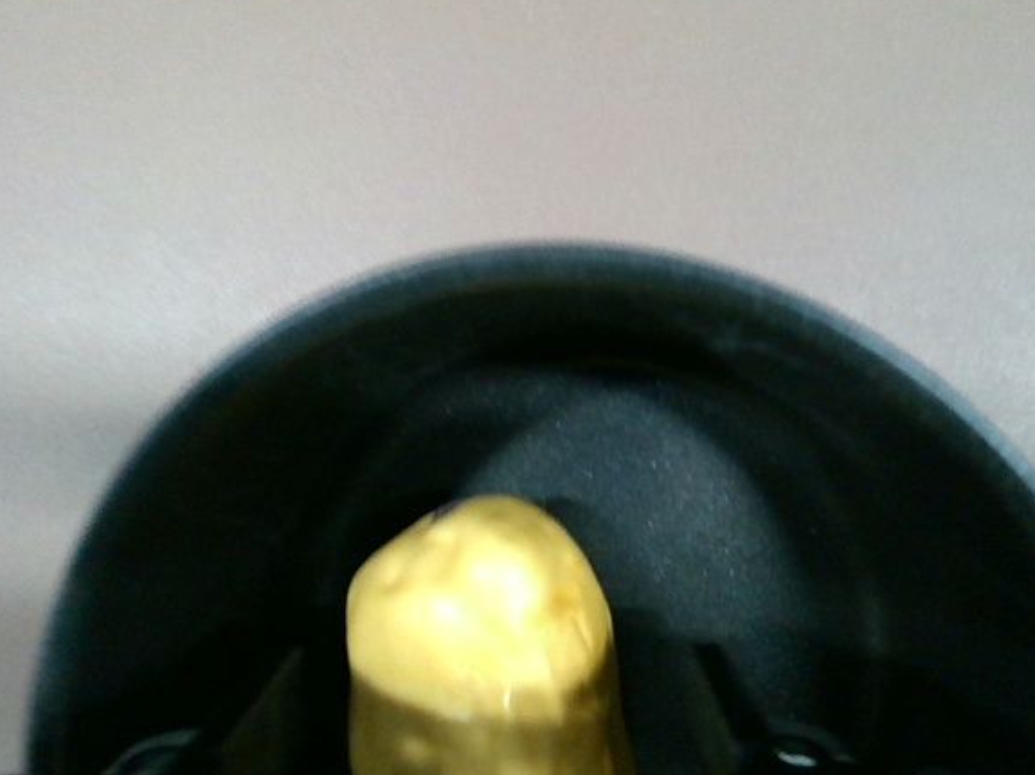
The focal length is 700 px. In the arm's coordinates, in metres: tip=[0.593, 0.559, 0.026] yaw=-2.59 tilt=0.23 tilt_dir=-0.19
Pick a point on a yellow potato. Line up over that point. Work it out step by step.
Yellow potato: at (486, 639)
Spot straight below the gripper: (496, 662)
Error right in the image: about 0.006 m
Error up in the image: about 0.015 m
Image right, in the arm's axes = (cos(yaw), sin(yaw)) = (cos(-2.59), sin(-2.59)) = (-0.852, -0.524)
Image up, in the arm's axes = (-sin(yaw), cos(yaw)) = (0.524, -0.852)
Move = error right * image right + error up * image up = 0.006 * (-0.852, -0.524) + 0.015 * (0.524, -0.852) = (0.003, -0.016) m
Goal = tip + move = (0.593, 0.559) + (0.003, -0.016) = (0.596, 0.543) m
Distance to move = sqrt(0.003^2 + (-0.016)^2) = 0.016 m
Already lined up (within 0.02 m)? 0.016 < 0.02, so yes
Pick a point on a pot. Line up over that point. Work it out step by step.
Pot: at (825, 516)
Spot straight below the gripper: (496, 662)
Error right in the image: about 0.079 m
Error up in the image: about 0.033 m
Image right, in the arm's axes = (cos(yaw), sin(yaw)) = (cos(-2.59), sin(-2.59)) = (-0.852, -0.524)
Image up, in the arm's axes = (-sin(yaw), cos(yaw)) = (0.524, -0.852)
Move = error right * image right + error up * image up = 0.079 * (-0.852, -0.524) + 0.033 * (0.524, -0.852) = (-0.050, -0.070) m
Goal = tip + move = (0.593, 0.559) + (-0.050, -0.070) = (0.543, 0.489) m
Distance to move = sqrt((-0.050)^2 + (-0.070)^2) = 0.086 m
Already lined up (within 0.02 m)? 0.086 >= 0.02, so no
